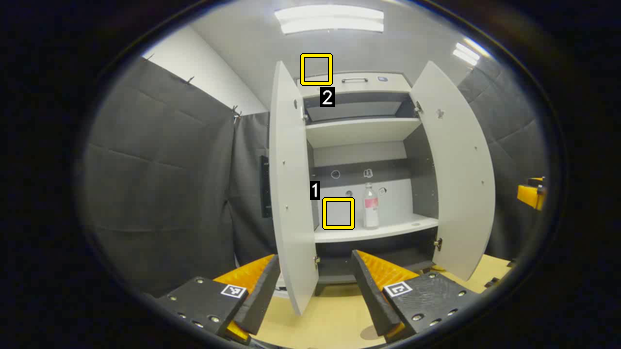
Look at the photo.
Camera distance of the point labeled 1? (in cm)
about 75.6 cm
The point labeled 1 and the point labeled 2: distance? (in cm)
about 229.1 cm
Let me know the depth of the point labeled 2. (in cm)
about 178.4 cm
